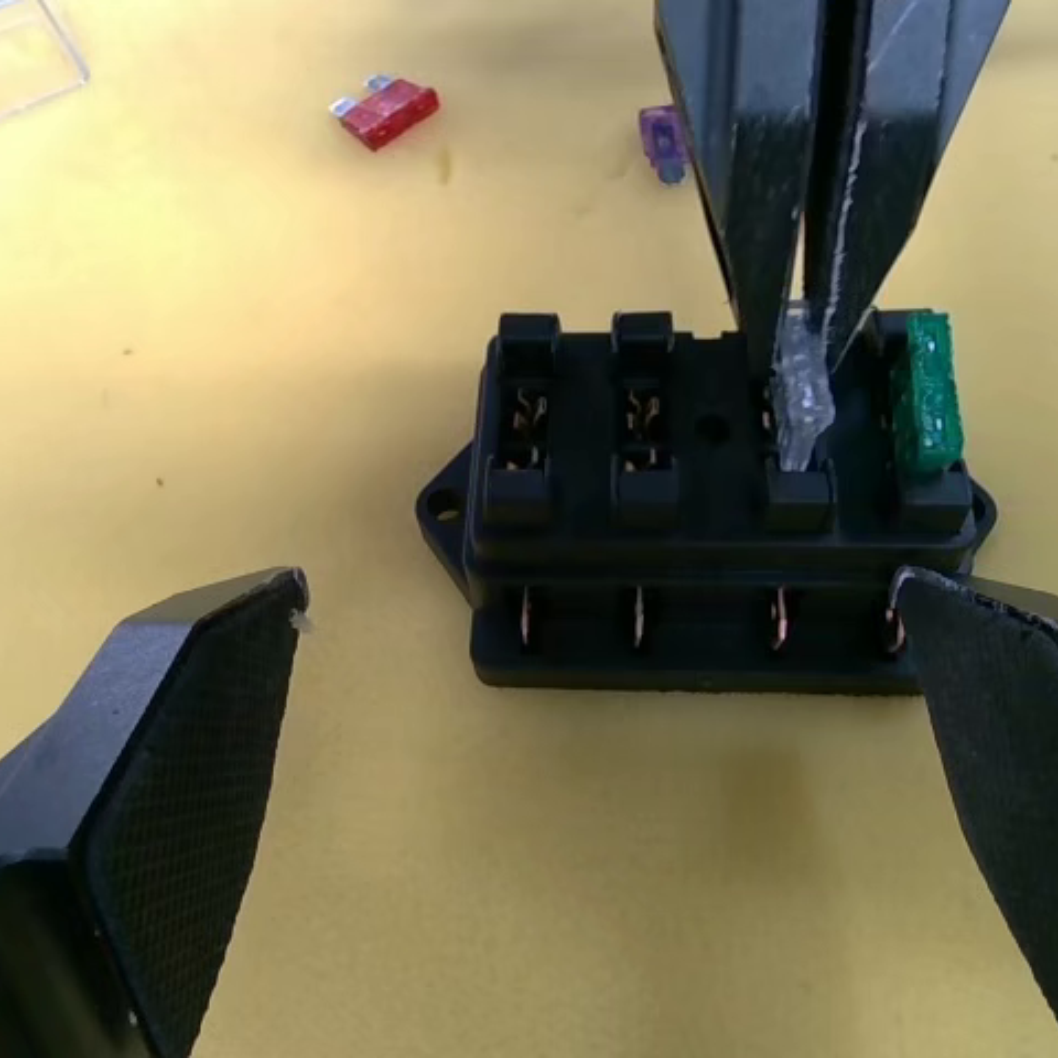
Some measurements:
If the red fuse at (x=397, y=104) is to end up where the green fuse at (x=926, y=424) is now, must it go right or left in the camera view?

Right

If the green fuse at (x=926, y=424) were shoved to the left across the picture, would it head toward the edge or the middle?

The middle

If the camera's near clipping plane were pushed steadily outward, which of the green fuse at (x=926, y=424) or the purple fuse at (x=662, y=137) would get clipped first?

The green fuse

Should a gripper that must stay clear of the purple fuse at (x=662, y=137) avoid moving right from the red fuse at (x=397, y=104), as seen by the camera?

Yes

